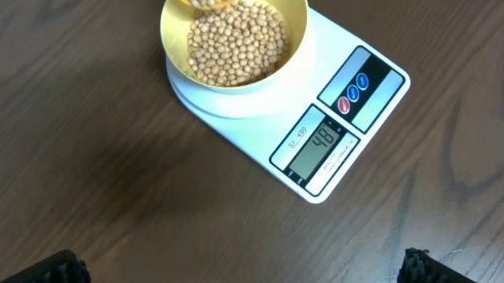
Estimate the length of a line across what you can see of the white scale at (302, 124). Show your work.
Physical span: about 15.1 cm
Edge pixels: (235, 144), (329, 20)
Apparent span = sqrt((329 - 235)^2 + (144 - 20)^2) = 156 px
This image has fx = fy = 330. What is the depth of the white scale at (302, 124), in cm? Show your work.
Depth = focal length * physical span / apparent span = 330 * 15.1 / 156 = 31.9 cm
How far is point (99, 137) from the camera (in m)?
0.345
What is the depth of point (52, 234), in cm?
32.9
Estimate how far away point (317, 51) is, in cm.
31.4
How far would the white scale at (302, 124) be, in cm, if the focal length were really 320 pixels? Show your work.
Depth = focal length * physical span / apparent span = 320 * 15.1 / 156 = 31.0 cm
